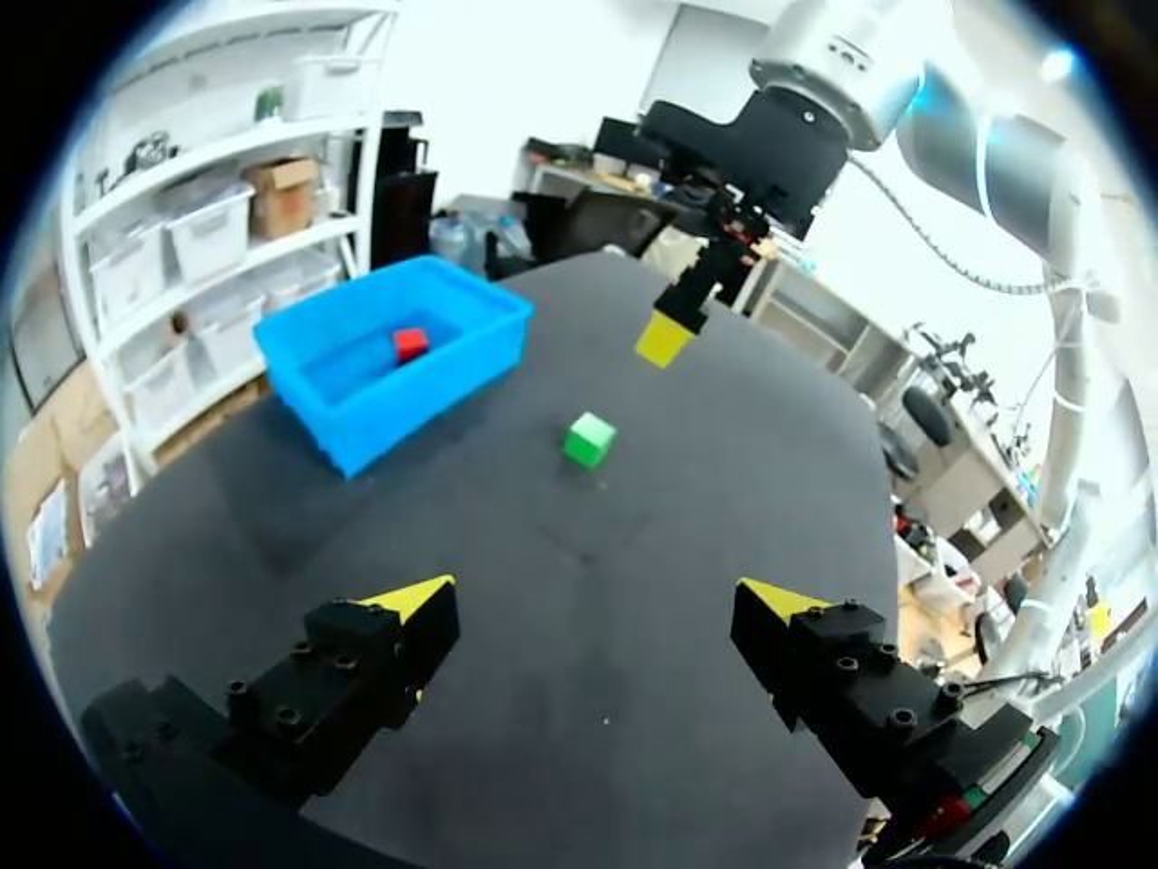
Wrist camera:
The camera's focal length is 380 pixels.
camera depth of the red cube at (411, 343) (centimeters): 32.1
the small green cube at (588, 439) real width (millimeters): 36
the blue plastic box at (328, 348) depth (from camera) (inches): 12.4
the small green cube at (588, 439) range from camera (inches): 12.3
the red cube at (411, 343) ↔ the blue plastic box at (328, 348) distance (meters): 0.101
